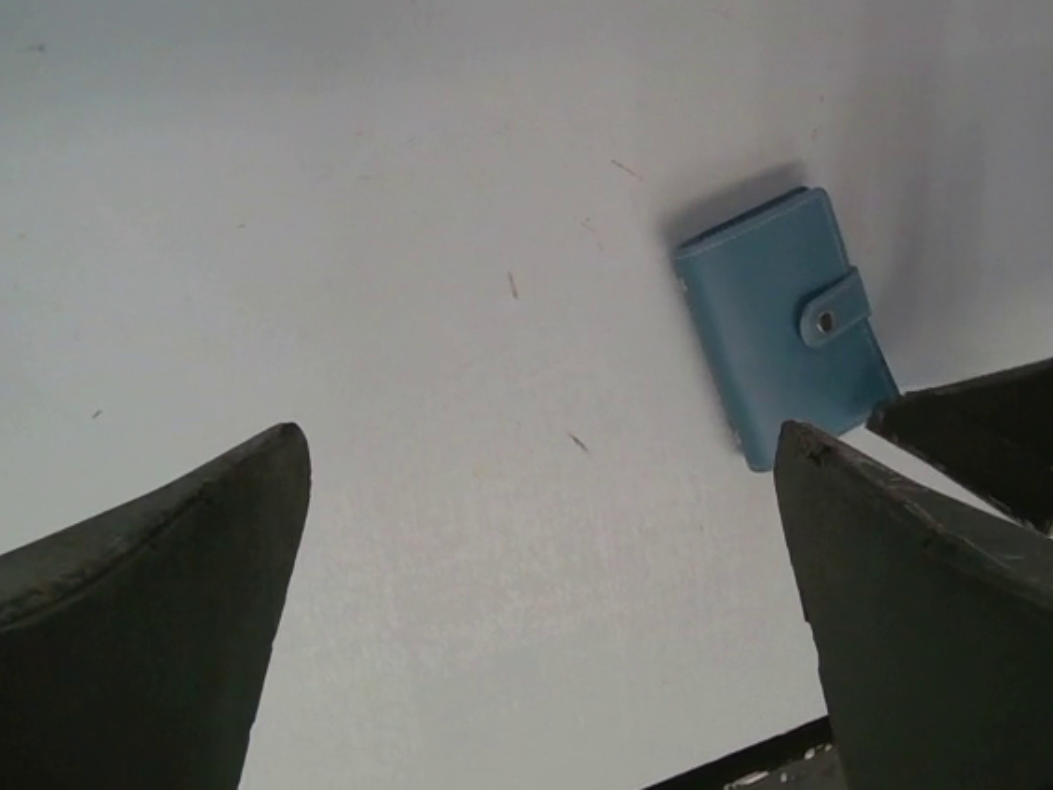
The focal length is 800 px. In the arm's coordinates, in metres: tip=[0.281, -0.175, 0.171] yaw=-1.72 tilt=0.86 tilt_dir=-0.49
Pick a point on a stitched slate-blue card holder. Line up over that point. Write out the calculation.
Stitched slate-blue card holder: pixel (772, 282)
Spot straight below the gripper: (387, 358)
Error right in the image ≈ 0.158 m
Error up in the image ≈ 0.027 m
Image right, in the arm's axes = (cos(yaw), sin(yaw)) = (cos(-1.72), sin(-1.72)) = (-0.149, -0.989)
Image up, in the arm's axes = (-sin(yaw), cos(yaw)) = (0.989, -0.149)
Move = error right × image right + error up × image up = 0.158 × (-0.149, -0.989) + 0.027 × (0.989, -0.149) = (0.003, -0.160) m
Target = tip + move = (0.281, -0.175) + (0.003, -0.160) = (0.284, -0.335) m
Distance to move = √(0.003² + (-0.160)²) = 0.160 m
Lined up already (within 0.02 m)? 0.160 ≥ 0.02, so no
